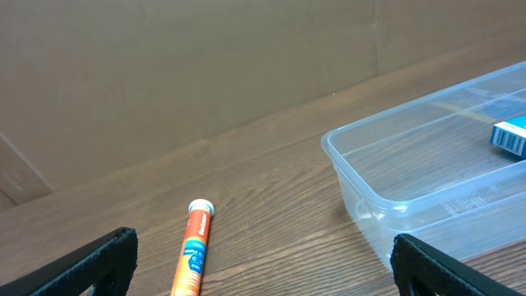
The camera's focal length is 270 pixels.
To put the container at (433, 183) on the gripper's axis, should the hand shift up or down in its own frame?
down
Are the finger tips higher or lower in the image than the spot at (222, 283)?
Higher.
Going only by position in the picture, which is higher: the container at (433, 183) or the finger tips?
The container at (433, 183).
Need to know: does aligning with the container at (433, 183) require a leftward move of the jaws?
Nope.
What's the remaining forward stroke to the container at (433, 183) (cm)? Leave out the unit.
19.3
